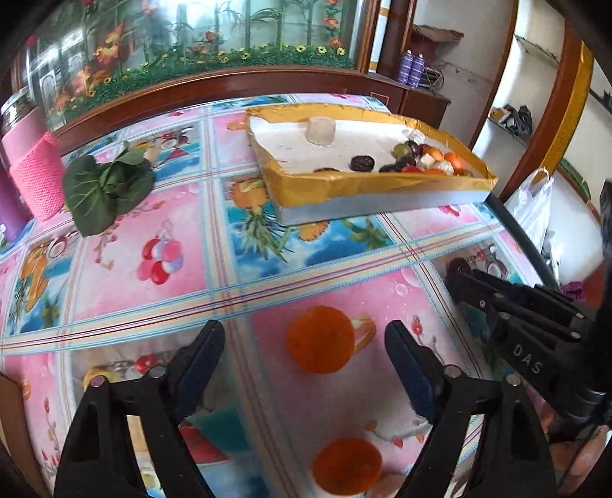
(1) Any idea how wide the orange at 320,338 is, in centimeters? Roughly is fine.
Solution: 3cm
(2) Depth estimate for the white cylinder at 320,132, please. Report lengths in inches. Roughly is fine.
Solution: 10in
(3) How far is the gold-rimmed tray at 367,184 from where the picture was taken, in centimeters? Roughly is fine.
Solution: 16cm
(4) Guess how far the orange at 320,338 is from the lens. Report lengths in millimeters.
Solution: 104mm
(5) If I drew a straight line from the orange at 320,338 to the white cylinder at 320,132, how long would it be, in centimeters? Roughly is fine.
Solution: 25cm
